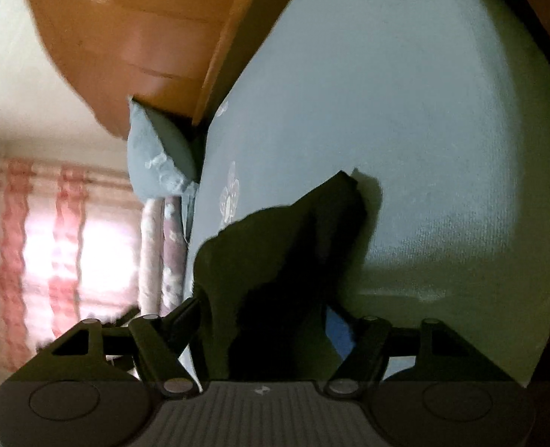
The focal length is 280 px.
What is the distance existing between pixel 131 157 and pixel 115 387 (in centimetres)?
113.2

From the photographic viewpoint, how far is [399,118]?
133 millimetres

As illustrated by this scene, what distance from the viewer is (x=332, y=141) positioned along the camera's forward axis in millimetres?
196

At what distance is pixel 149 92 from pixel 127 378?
34.44 inches

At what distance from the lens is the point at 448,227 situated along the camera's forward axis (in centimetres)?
10.0

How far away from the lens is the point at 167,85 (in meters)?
0.672

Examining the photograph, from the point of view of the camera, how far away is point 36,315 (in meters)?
1.944

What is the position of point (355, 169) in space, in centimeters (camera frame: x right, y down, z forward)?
(5.0, -3.4, 16.7)

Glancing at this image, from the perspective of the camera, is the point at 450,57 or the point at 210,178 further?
the point at 210,178

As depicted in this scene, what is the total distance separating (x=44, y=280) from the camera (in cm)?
199.9

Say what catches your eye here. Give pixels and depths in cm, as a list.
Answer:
- black garment [286,267]: 13.5 cm
- pillow [155,158]: 89.4 cm

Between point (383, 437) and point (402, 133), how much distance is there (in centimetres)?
13.5

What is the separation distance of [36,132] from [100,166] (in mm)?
760

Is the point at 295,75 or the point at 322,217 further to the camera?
the point at 295,75

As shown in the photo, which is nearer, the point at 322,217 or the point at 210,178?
the point at 322,217

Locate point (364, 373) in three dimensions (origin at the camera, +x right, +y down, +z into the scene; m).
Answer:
(0.024, 0.039, 0.064)

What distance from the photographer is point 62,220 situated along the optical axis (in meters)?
2.085

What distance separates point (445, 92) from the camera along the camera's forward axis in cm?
10.4
